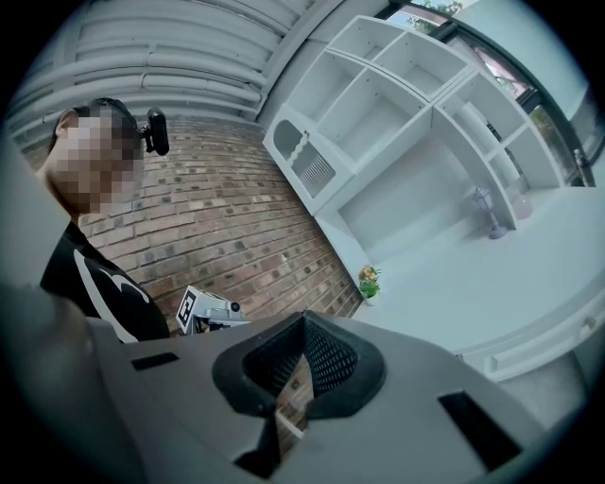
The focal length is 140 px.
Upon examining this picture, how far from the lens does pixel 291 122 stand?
65.5 centimetres

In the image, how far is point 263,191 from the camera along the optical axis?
81.0cm

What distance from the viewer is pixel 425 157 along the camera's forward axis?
55.0 cm

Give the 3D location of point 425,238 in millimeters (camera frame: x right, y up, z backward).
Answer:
(681, 14, -656)

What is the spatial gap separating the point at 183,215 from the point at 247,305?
442 mm

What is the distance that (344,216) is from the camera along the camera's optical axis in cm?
92.8

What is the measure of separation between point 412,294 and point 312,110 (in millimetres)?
1175

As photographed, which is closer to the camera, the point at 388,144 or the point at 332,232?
the point at 388,144

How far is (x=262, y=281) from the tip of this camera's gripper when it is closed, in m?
0.49

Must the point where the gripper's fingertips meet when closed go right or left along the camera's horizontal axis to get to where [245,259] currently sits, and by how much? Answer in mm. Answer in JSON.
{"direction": "left", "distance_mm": 230}

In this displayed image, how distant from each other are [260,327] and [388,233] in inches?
35.26

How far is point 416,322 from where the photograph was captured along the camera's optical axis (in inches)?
11.61

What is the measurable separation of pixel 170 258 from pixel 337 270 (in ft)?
2.69

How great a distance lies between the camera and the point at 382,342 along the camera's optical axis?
5.5 centimetres

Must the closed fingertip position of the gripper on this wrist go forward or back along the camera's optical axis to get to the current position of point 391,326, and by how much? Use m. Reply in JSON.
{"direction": "forward", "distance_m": 0.244}

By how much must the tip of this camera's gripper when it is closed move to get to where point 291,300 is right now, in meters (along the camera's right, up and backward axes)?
(-0.045, -0.200, -0.479)

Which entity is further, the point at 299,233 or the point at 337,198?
the point at 299,233

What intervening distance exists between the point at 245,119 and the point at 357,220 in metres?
1.58

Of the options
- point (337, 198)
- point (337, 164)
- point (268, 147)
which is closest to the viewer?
point (337, 164)

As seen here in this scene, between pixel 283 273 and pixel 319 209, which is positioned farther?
pixel 319 209

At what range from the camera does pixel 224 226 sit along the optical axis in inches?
22.38

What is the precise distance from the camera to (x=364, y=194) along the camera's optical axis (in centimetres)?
81.2

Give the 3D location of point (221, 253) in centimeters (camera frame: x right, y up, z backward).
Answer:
(-31.7, -4.9, -50.9)

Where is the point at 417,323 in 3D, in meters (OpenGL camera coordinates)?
(0.302, -0.220, -0.289)

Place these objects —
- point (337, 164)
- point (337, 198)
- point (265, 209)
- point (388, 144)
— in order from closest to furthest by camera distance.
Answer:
1. point (388, 144)
2. point (337, 164)
3. point (337, 198)
4. point (265, 209)

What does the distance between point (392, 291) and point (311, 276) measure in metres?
0.39

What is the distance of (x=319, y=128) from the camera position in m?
0.60
